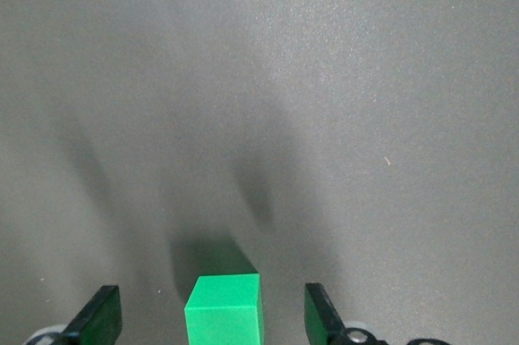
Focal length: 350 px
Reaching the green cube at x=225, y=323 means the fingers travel 0.6 centimeters right, 0.5 centimeters down and 0.4 centimeters back.
